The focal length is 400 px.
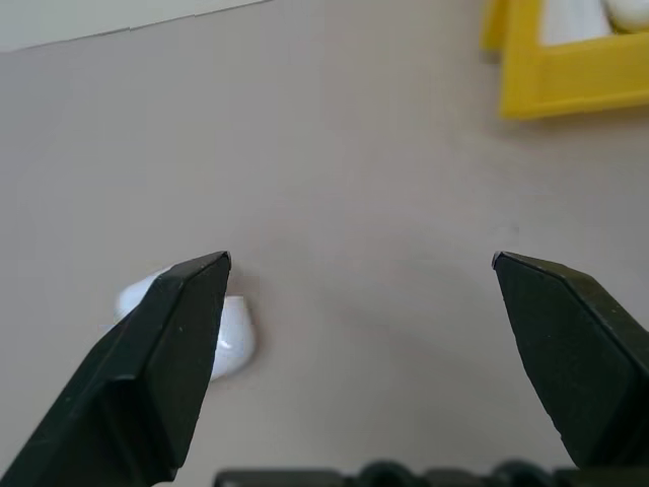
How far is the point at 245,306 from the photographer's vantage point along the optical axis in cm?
18.3

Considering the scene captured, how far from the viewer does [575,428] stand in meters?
0.07

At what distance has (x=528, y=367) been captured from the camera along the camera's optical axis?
0.09 meters

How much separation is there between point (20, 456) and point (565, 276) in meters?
0.09

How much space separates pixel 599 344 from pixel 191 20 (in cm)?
29.2

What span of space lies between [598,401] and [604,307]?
0.63 inches

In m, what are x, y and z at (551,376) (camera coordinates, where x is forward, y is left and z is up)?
(0.078, -0.045, -0.025)

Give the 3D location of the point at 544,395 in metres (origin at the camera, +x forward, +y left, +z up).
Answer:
(0.080, -0.045, -0.030)

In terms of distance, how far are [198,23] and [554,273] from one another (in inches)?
10.65

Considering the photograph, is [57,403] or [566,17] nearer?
[57,403]

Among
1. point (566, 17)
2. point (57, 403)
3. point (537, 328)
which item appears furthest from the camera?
point (566, 17)

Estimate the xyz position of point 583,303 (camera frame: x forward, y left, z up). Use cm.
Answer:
(7.0, -4.6, -1.0)

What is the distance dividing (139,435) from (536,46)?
0.18 metres

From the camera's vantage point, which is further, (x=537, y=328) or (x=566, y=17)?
(x=566, y=17)

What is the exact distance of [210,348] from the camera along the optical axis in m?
0.09

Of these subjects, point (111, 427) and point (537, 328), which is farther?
point (537, 328)

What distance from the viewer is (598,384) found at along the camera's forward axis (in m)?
0.07

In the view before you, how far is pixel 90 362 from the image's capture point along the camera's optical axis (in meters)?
0.06

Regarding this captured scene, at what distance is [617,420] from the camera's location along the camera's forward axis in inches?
2.45

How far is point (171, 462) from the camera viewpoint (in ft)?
0.23

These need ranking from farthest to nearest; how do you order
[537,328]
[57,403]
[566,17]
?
[566,17] → [537,328] → [57,403]

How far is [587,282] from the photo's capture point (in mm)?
76
